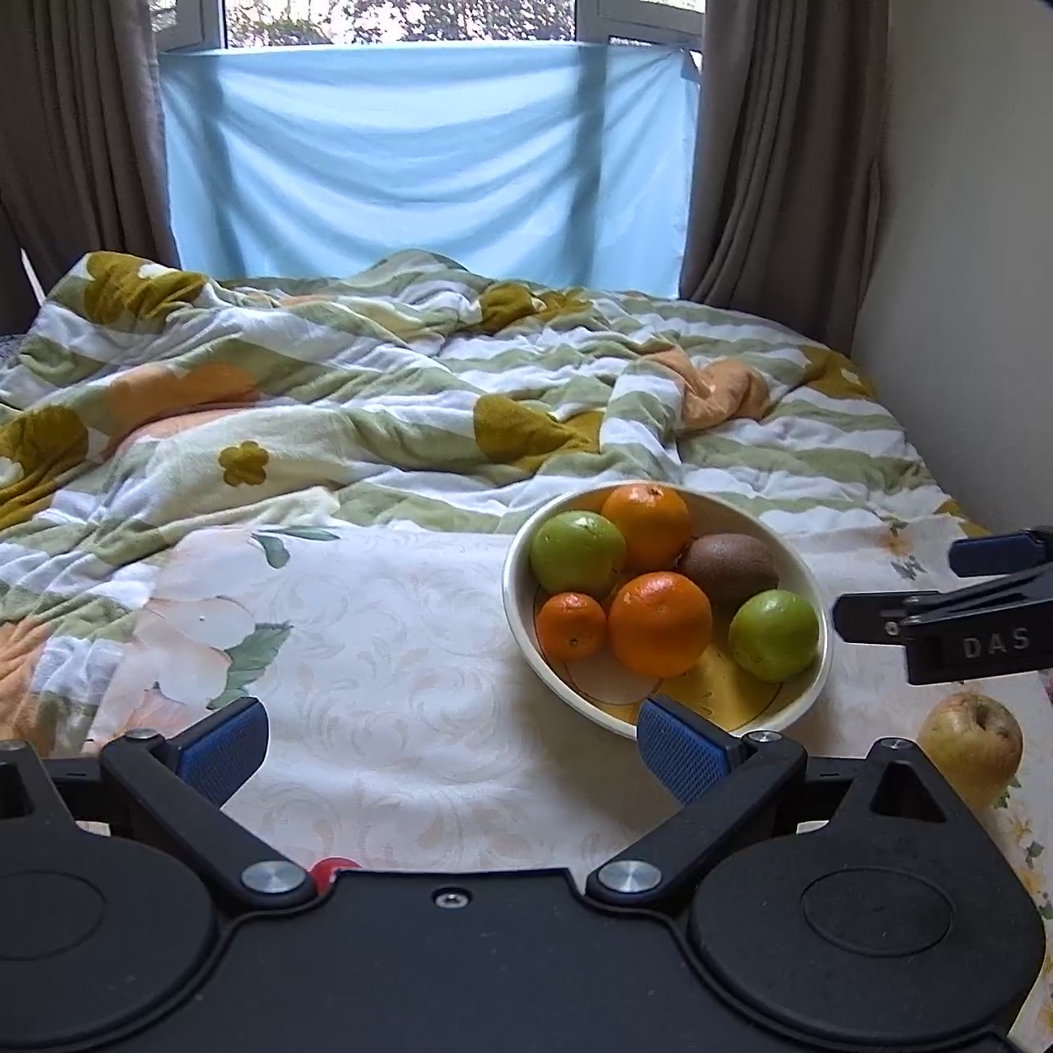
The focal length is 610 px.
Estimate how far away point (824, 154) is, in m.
0.907
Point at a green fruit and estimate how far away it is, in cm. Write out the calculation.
Pixel: (575, 553)
Edges: (529, 548), (624, 558)
Span in pixels = √((624 − 529)² + (558 − 548)²) = 96 px
True span ≈ 5.3 cm
Distance from the camera = focal length × true span / span in pixels = 610 × 5.3 / 96 = 33.7 cm
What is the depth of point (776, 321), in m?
1.235
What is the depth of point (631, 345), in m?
0.932
